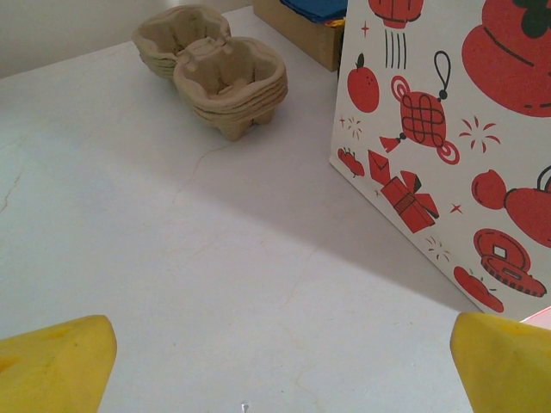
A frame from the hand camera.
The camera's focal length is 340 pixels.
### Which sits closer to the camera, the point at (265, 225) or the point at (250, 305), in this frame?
The point at (250, 305)

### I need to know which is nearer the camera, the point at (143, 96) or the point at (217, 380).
The point at (217, 380)

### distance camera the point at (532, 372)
0.065 meters

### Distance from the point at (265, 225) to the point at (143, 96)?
0.264 meters

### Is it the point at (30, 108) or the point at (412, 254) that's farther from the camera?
The point at (30, 108)

